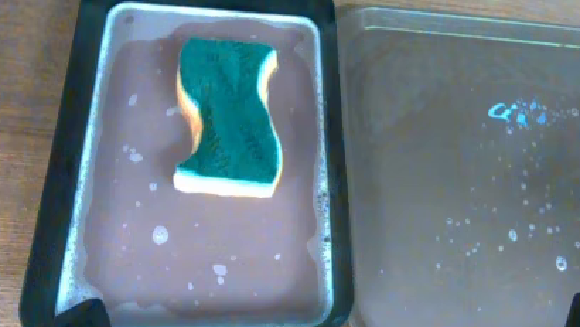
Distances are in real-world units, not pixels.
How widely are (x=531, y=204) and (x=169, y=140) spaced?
0.956ft

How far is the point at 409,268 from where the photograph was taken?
1.083ft

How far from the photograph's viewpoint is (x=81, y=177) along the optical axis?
1.073ft

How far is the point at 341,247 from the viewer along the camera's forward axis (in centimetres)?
32.6

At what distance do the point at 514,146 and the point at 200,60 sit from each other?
26.9cm

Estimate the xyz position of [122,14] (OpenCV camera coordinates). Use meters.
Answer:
(-0.132, -0.119, 0.382)

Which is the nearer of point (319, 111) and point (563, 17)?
point (319, 111)

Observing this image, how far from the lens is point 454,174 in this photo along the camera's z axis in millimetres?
364

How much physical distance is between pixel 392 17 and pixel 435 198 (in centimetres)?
17.3

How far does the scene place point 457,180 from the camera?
1.189 ft

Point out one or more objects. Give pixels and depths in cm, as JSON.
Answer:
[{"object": "sponge", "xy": [229, 115], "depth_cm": 32.8}, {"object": "tray", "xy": [65, 188], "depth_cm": 32.0}]

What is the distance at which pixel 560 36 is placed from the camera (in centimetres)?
43.0

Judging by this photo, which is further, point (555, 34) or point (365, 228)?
point (555, 34)

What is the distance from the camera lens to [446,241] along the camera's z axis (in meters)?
0.341

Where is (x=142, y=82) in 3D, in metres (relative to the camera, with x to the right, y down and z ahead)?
(-0.110, -0.061, 0.361)

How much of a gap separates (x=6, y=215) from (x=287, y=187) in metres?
0.184

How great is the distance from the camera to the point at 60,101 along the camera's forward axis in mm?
355
